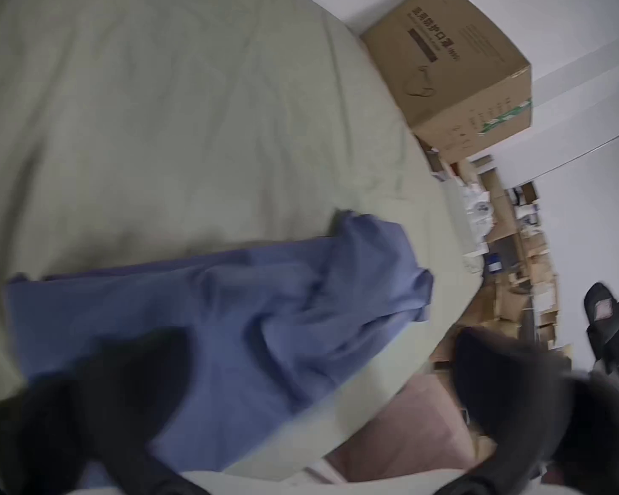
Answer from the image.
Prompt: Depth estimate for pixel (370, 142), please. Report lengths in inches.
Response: 17.3 inches.

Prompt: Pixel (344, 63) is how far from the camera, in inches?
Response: 19.7 inches.

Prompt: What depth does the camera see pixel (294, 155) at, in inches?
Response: 11.0 inches from the camera.

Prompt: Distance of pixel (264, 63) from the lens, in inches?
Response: The depth is 11.4 inches.

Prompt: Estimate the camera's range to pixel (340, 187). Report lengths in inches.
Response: 12.8 inches or so.

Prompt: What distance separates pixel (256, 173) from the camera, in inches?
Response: That's 9.3 inches.

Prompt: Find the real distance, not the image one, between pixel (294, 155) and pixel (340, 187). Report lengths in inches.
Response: About 3.3 inches, straight-line.

